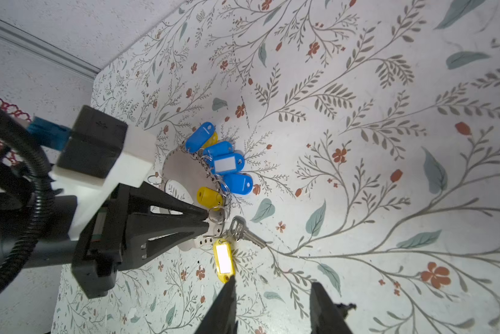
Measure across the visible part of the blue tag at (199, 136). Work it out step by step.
Actual span ≈ 5.0 cm
Endpoints: (186, 151), (212, 124)
Apparent span = √((212 - 186)² + (151 - 124)²) = 37 px
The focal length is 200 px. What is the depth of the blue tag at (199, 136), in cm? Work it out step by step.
Depth = focal length · actual span / apparent span = 200 · 5.0 / 37 = 27.0 cm
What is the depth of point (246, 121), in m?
0.254
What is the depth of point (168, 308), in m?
0.287
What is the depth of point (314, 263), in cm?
18.5
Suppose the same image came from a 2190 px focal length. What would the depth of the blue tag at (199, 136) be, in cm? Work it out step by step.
Depth = focal length · actual span / apparent span = 2190 · 5.0 / 37 = 295.9 cm
